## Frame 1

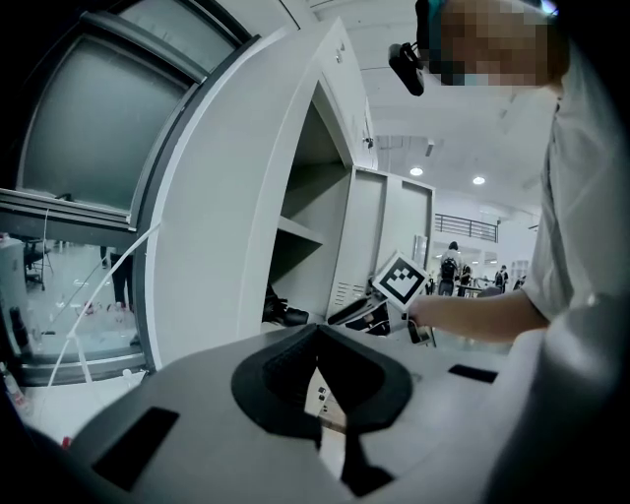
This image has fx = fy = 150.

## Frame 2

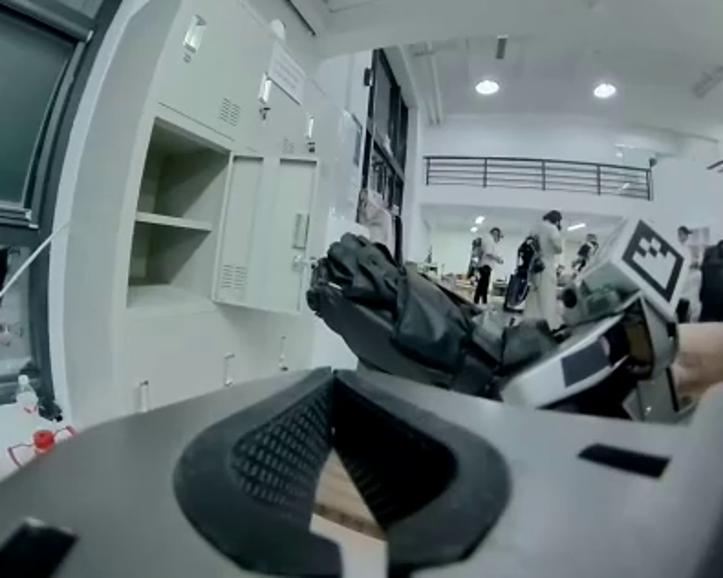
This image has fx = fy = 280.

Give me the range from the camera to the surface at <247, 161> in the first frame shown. approx. 12.1 cm
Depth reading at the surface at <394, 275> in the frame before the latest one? approx. 20.4 cm
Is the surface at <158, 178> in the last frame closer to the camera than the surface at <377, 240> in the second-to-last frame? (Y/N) N
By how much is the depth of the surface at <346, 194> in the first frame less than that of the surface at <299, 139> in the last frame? 53.8 cm
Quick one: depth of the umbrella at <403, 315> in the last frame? approx. 18.4 cm
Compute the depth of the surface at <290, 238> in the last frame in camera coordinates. approx. 70.0 cm
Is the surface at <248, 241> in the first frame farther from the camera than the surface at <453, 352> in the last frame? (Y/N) N
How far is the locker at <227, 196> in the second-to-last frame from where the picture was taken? approx. 12.3 cm
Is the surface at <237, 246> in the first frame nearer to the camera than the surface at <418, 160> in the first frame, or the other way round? the surface at <237, 246> in the first frame
